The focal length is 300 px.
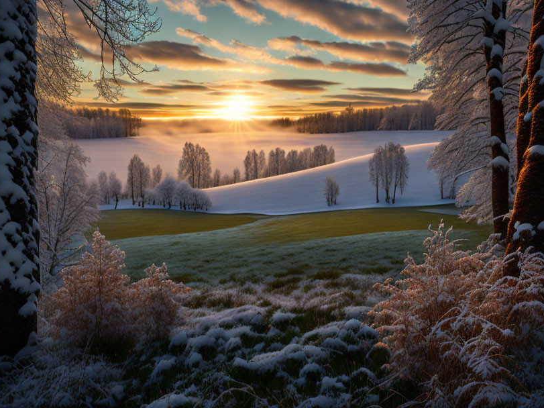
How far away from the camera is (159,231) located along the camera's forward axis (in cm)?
3937

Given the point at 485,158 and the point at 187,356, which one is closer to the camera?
the point at 187,356

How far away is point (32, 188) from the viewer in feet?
14.5

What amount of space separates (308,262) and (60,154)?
1132 cm

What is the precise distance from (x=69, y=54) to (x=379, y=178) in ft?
231

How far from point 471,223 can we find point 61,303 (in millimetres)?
33006

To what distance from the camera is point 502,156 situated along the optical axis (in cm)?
881

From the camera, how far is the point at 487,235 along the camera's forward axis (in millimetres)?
18909

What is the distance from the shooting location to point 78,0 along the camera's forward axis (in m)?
5.40

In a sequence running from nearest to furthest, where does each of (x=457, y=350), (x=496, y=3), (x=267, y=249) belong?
(x=457, y=350)
(x=496, y=3)
(x=267, y=249)

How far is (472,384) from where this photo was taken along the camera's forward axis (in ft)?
8.51

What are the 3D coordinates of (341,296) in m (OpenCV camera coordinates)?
(1.59, 2.12, 7.06)

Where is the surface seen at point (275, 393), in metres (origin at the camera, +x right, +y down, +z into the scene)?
(0.03, 2.10, 3.38)

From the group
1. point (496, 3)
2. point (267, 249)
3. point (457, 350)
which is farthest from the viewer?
point (267, 249)

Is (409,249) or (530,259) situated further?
(409,249)

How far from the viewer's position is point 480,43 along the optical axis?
400 inches

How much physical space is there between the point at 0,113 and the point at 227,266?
413 inches

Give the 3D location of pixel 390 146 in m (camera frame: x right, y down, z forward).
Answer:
(26.51, -12.91, 69.87)

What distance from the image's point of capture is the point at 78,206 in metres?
7.84

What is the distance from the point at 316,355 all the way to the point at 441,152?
12954mm

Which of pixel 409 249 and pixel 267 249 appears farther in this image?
pixel 267 249

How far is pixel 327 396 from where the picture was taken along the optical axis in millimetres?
3230

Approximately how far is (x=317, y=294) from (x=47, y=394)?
5.75 m
